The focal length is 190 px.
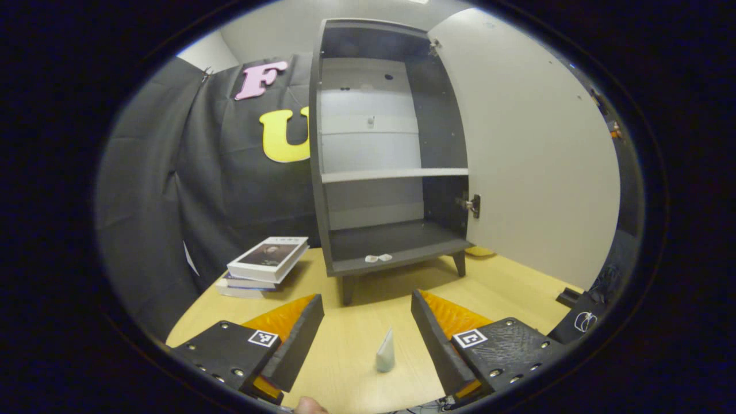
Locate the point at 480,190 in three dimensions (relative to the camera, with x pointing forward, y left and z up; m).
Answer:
(0.339, -0.244, 0.045)

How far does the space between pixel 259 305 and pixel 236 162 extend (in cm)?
67.5

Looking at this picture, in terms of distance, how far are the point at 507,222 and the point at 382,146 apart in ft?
1.576

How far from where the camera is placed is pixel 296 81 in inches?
25.96

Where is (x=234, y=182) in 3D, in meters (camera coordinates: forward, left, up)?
(0.670, 0.592, 0.135)

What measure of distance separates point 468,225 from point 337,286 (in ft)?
1.277

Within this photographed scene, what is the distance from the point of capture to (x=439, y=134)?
476 mm

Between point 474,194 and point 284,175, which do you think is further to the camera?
point 284,175

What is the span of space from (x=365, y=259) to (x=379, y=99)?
24.16 inches

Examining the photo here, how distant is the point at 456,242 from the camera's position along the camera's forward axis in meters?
0.392

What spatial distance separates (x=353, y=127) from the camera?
1.890 ft

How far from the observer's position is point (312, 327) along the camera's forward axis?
10.7 cm

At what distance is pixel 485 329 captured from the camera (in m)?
0.065

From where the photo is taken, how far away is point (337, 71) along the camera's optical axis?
513mm

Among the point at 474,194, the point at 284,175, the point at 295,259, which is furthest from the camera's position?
the point at 284,175

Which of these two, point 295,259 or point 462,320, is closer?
point 462,320

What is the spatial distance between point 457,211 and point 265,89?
1.024 meters

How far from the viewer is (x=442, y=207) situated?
50.6 centimetres

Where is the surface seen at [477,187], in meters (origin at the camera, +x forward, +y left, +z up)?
(0.349, -0.243, 0.053)

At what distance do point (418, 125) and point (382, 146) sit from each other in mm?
171

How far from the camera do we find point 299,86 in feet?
2.190

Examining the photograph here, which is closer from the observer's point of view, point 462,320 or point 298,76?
point 462,320

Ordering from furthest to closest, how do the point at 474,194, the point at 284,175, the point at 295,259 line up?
the point at 284,175 > the point at 295,259 > the point at 474,194
